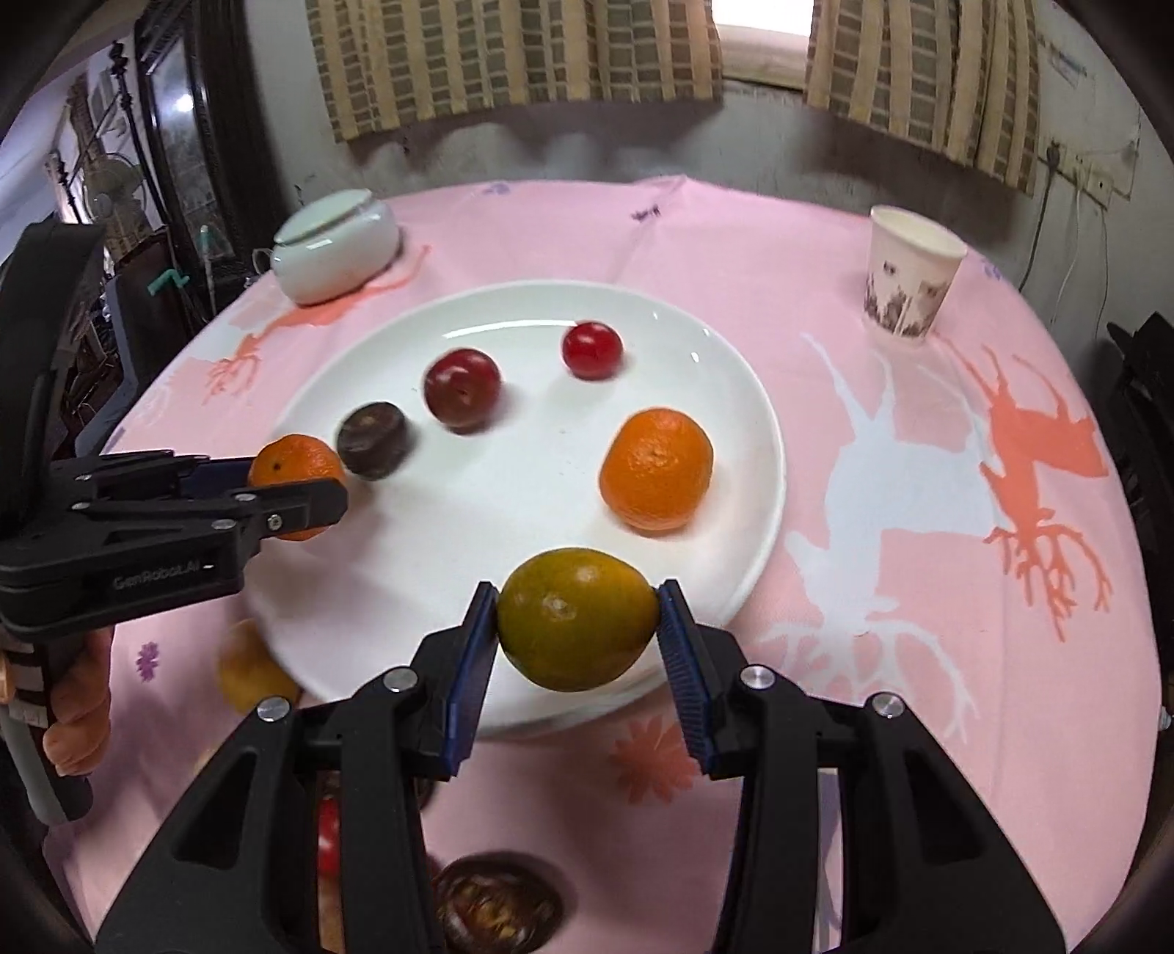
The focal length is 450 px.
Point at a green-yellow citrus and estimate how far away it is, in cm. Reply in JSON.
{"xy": [577, 618], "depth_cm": 10.2}
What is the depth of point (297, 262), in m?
0.327
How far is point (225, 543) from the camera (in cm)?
9.0
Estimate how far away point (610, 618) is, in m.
0.103
